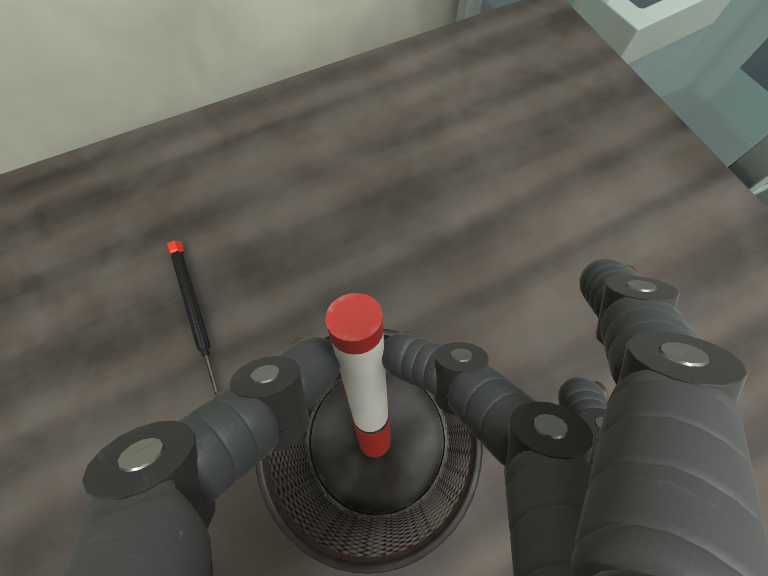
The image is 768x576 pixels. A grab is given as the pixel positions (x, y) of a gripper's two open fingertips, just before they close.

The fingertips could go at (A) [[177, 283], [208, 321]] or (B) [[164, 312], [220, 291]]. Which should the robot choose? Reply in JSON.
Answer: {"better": "B", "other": "too_narrow"}

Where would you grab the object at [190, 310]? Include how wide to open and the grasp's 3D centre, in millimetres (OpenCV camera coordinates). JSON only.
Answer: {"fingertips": [[173, 323], [218, 305]], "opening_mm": 31, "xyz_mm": [-126, 18, 257]}

